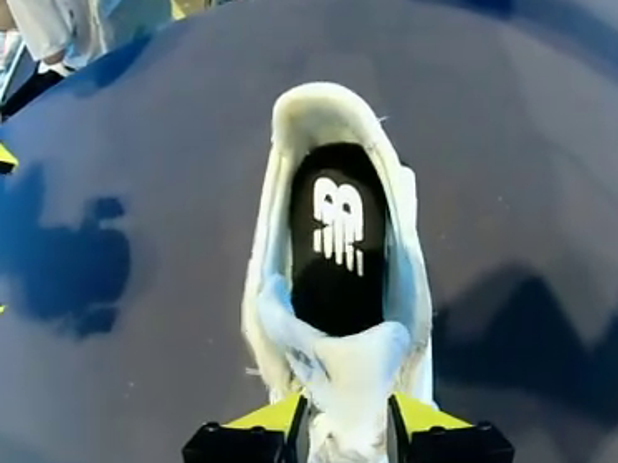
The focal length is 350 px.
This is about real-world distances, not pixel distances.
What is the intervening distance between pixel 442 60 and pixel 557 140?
0.394 feet

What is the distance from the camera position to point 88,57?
2.336 feet

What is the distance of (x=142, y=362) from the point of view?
26.6 centimetres

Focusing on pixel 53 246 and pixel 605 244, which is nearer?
pixel 605 244

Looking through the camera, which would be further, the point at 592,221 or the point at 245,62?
the point at 245,62

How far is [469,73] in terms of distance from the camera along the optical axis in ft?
0.85

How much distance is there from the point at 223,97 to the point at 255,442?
29.4 cm

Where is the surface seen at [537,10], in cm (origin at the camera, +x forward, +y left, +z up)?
(26.0, -23.1, 24.5)

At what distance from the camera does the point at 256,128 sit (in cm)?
28.8

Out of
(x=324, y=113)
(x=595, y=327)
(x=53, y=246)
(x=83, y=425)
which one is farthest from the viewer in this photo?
(x=53, y=246)

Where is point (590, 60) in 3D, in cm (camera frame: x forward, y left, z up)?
(23.7, -27.3, 18.3)

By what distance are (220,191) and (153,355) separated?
0.15 metres

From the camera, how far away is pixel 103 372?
0.896 feet

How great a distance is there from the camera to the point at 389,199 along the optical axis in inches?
6.19

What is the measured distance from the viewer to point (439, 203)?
0.792 feet

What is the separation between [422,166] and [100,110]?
361mm

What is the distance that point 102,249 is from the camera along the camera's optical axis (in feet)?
0.99

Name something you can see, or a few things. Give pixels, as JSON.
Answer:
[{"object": "white shoe", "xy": [402, 271]}, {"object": "dark insole", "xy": [339, 228]}, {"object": "white tongue", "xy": [349, 385]}]
